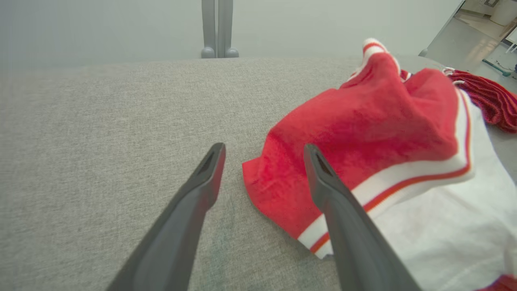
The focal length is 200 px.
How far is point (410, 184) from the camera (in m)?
0.093
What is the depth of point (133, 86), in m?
0.225
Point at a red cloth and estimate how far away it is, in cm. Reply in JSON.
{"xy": [386, 124], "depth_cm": 8.4}
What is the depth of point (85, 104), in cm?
19.5
